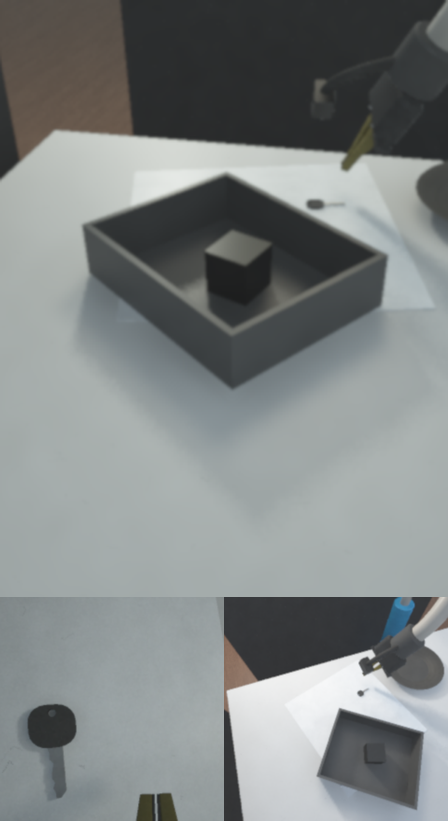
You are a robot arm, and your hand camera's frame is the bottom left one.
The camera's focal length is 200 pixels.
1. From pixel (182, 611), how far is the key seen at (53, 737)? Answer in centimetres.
Approx. 11.2 centimetres
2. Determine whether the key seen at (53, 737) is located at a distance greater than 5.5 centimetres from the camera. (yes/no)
Yes
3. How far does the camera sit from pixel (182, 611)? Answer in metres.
Approx. 0.128 metres
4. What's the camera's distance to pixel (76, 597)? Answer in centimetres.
Approx. 12.1 centimetres
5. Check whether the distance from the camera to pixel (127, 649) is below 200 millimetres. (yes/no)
Yes
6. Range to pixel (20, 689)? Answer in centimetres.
Approx. 11.3 centimetres
